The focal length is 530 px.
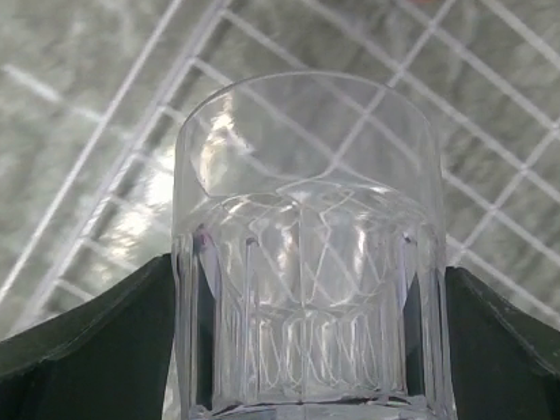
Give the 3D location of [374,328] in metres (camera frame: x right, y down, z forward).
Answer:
(0.020, 0.024, 0.108)

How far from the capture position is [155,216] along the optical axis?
0.321m

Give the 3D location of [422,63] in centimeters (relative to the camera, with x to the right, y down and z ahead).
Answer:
(8.1, -8.4, 29.7)

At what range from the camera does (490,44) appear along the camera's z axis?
0.961ft

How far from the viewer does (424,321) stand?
11.4cm

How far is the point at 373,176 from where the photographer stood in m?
0.117

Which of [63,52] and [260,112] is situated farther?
[63,52]

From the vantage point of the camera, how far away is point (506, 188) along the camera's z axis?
31.6cm

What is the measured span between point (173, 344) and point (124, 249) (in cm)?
20.4

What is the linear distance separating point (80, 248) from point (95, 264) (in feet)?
0.042

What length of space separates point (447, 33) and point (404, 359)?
0.773 feet

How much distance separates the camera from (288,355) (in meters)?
0.106

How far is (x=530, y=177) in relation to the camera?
0.314 metres

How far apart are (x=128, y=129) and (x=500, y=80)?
21.5 centimetres

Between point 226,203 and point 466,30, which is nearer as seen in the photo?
point 226,203

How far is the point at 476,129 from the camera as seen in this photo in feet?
1.005

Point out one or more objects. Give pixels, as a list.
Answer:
- clear glass (311,222)

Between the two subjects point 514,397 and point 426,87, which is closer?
point 514,397
